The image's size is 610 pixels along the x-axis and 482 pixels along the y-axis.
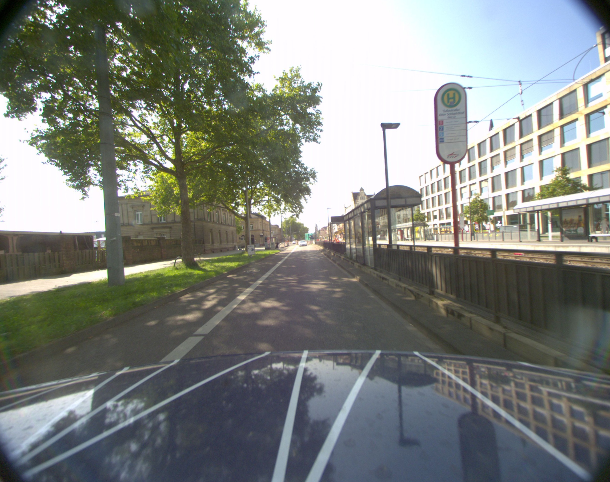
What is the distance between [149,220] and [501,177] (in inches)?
2349

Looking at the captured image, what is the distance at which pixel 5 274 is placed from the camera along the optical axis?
1116 centimetres

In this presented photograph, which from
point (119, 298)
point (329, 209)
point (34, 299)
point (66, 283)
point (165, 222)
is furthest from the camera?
point (165, 222)

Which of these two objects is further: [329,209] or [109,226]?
[329,209]

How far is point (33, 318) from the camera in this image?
4.50m

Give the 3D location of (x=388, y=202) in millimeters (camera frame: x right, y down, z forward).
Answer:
(2478, -1238, 6450)

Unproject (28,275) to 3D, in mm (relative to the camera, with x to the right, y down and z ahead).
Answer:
(-15660, 1830, 12064)

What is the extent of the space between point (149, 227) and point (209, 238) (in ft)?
28.7

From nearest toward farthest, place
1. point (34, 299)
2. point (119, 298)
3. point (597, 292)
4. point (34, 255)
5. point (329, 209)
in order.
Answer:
point (597, 292)
point (119, 298)
point (34, 299)
point (34, 255)
point (329, 209)

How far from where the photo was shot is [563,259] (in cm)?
1013

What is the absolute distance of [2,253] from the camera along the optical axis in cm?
1199

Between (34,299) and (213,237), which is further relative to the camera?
(213,237)

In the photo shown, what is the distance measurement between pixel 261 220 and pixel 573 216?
242ft

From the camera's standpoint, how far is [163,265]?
1771cm

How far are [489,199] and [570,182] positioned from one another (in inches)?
733

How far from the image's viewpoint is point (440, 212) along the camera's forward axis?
56495mm

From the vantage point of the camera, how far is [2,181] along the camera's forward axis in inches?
800

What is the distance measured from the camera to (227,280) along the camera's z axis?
9473 millimetres

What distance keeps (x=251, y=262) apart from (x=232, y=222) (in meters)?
34.1

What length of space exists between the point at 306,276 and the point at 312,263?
5.16m

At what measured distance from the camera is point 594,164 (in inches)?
1024

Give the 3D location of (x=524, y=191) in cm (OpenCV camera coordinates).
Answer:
(3529, -834, 3460)

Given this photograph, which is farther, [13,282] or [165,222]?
[165,222]
